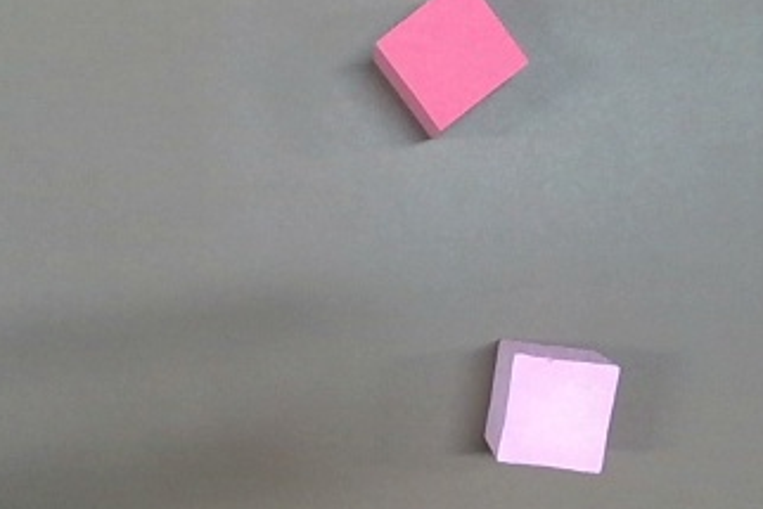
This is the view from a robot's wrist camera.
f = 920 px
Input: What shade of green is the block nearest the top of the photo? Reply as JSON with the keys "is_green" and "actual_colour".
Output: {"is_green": false, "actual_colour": "pink"}
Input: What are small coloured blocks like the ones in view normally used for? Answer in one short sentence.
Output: They are normally used for stacking, building or sorting in play and learning.
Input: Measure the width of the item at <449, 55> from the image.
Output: 6.7 centimetres
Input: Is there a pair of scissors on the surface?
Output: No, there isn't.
